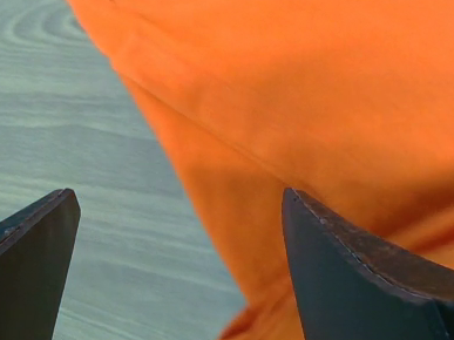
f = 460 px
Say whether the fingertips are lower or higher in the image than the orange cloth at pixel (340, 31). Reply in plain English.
The fingertips are lower in the image.
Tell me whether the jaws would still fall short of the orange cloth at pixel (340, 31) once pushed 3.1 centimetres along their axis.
yep
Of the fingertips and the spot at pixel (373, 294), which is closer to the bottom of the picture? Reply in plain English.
The spot at pixel (373, 294) is nearer the bottom of the picture than the fingertips.
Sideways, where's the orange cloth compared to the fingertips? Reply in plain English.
I'd say 6.0 centimetres to the right.
